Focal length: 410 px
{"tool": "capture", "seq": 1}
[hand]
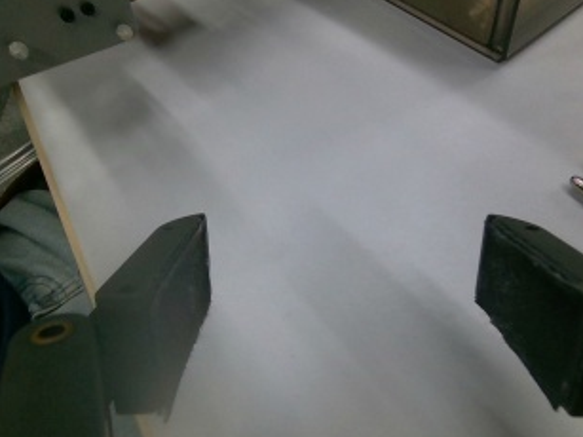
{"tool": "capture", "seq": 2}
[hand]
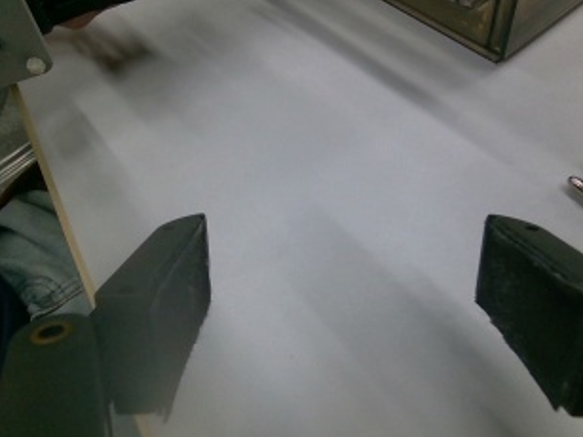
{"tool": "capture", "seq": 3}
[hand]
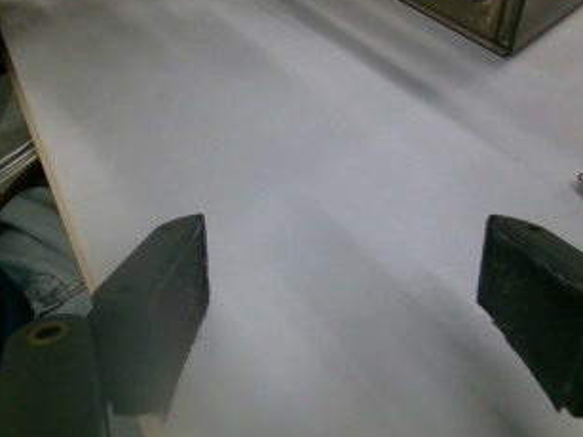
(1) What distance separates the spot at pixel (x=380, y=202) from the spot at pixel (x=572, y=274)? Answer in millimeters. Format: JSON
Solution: {"answer_mm": 85}
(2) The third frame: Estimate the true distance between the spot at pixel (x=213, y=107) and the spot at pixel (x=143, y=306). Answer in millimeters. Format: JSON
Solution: {"answer_mm": 146}
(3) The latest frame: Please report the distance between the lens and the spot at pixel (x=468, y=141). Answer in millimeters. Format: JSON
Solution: {"answer_mm": 150}
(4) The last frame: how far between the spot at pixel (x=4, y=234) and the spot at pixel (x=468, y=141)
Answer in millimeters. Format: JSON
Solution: {"answer_mm": 360}
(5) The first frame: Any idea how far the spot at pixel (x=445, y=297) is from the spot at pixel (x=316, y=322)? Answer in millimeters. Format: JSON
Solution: {"answer_mm": 42}
